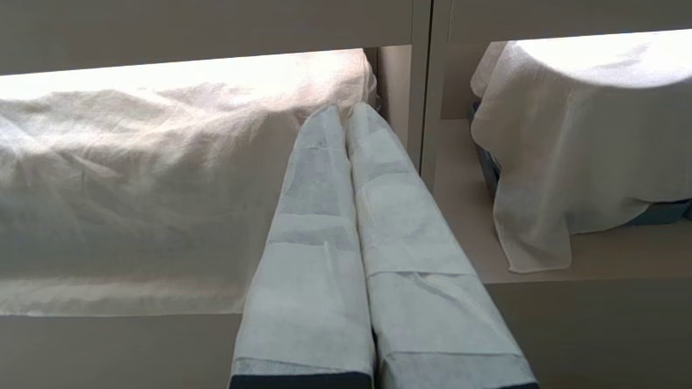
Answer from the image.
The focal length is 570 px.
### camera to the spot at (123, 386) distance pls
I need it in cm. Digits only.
100.1

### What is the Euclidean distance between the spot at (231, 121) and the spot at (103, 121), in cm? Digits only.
18.9

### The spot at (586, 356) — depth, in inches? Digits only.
38.4

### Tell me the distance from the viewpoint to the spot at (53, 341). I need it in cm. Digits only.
87.0

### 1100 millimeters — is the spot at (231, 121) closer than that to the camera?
yes

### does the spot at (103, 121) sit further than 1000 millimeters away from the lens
no

